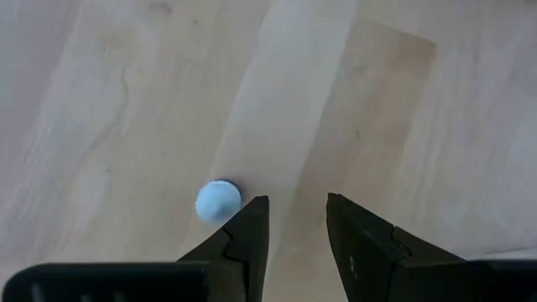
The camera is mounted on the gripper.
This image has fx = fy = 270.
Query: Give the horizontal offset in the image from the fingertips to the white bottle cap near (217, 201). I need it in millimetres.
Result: left: 35 mm
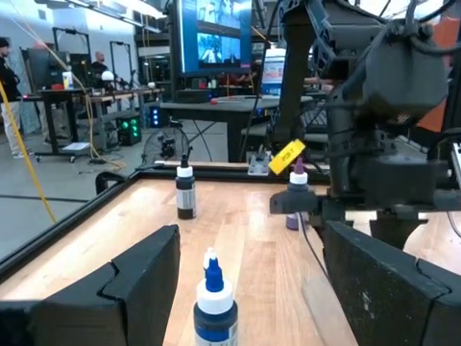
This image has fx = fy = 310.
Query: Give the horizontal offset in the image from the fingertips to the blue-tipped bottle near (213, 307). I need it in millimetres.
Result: left: 16 mm
